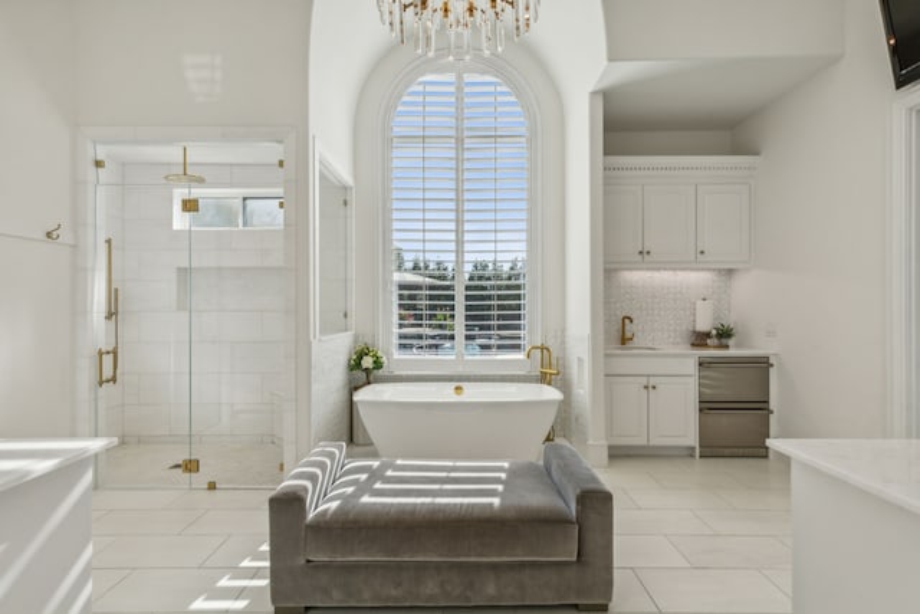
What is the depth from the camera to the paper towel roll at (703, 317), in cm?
568.0
